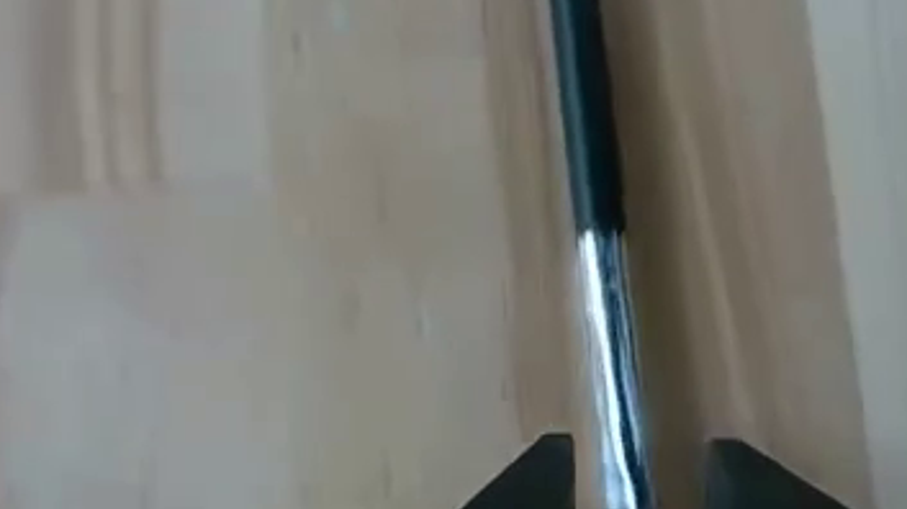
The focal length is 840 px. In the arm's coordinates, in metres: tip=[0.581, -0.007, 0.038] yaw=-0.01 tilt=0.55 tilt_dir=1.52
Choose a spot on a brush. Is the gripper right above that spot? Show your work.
Brush: at (594, 227)
Where the gripper would land: (647, 485)
Offset right in the picture ≈ -0.008 m
Offset up in the picture ≈ 0.039 m
Picture right, in the arm's axes = (cos(yaw), sin(yaw)) = (cos(-0.01), sin(-0.01)) = (1.000, -0.010)
Picture up, in the arm's axes = (-sin(yaw), cos(yaw)) = (0.010, 1.000)
Move = offset right * picture right + offset up * picture up = -0.008 * (1.000, -0.010) + 0.039 * (0.010, 1.000) = (-0.008, 0.039) m
Goal = tip + move = (0.581, -0.007) + (-0.008, 0.039) = (0.573, 0.032) m
Length of the move = sqrt((-0.008)^2 + 0.039^2) = 0.040 m
Lined up (within 0.02 m)? 0.040 >= 0.02, so no
